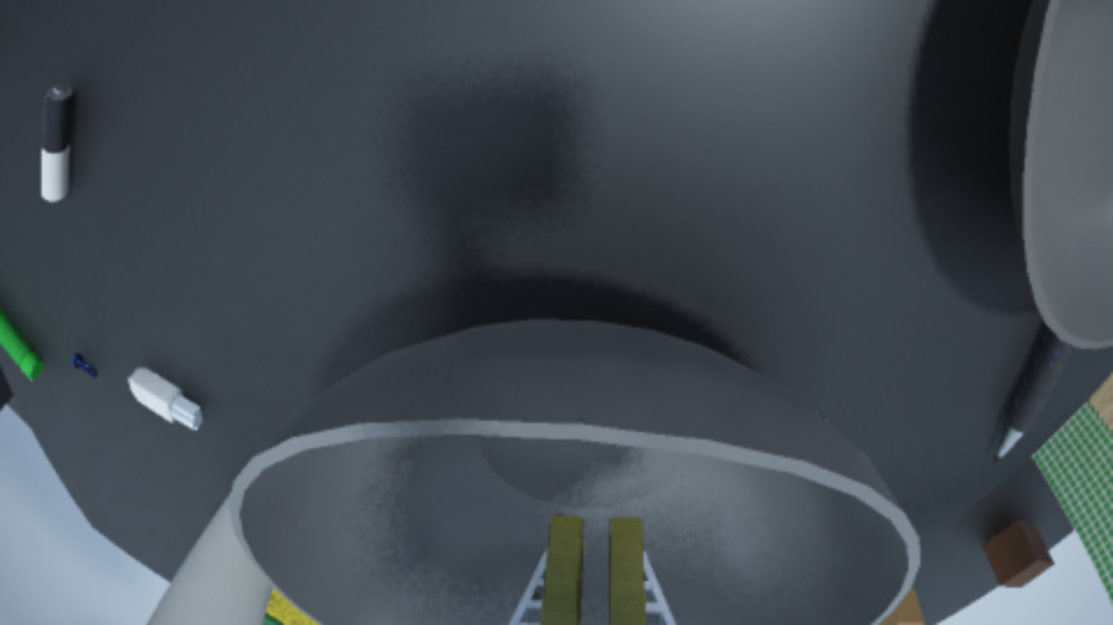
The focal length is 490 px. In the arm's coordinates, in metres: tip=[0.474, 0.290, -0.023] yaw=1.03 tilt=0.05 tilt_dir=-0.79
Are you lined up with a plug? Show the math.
Plug: pixel (163, 398)
Where the gripper would land: (603, 369)
Offset right in the picture ≈ -0.216 m
Offset up in the picture ≈ -0.033 m
Picture right, in the arm's axes = (cos(yaw), sin(yaw)) = (cos(1.03), sin(1.03)) = (0.515, 0.857)
Picture up, in the arm's axes = (-sin(yaw), cos(yaw)) = (-0.857, 0.515)
Move = offset right × picture right + offset up × picture up = -0.216 × (0.515, 0.857) + (-0.033) × (-0.857, 0.515) = (-0.083, -0.202) m
Goal = tip + move = (0.474, 0.290) + (-0.083, -0.202) = (0.391, 0.088) m
Length of the move = √((-0.083)² + (-0.202)²) = 0.218 m
Lined up (within 0.02 m)? 0.218 ≥ 0.02, so no
